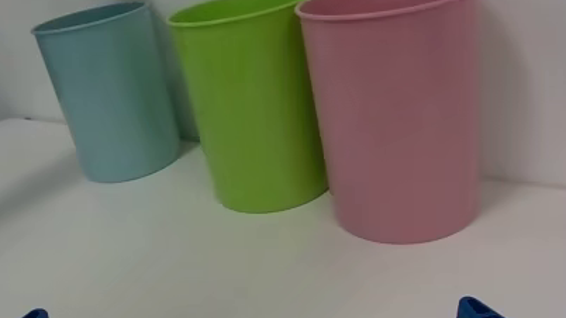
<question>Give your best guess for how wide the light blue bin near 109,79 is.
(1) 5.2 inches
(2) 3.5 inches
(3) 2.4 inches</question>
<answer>1</answer>
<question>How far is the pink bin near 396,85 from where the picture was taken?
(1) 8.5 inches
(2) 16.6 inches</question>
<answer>2</answer>
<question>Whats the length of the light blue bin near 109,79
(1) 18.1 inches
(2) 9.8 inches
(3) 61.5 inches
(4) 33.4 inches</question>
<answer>2</answer>
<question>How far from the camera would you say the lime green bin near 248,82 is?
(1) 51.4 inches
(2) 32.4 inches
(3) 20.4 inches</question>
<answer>3</answer>
